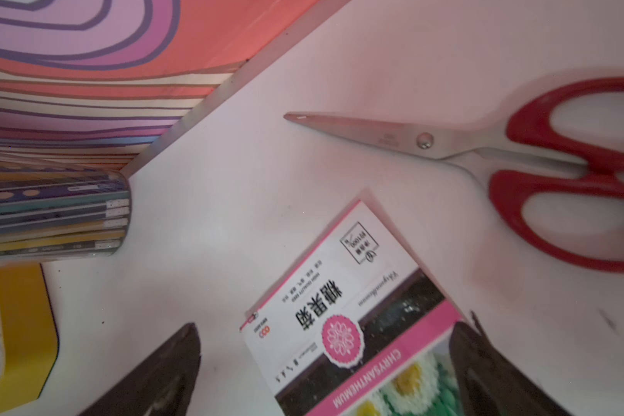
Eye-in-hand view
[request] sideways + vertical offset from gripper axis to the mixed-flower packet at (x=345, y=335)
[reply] Right: 0.9 centimeters; down: 4.1 centimeters.
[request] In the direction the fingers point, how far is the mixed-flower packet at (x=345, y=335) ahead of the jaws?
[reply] Around 3.0 centimeters.
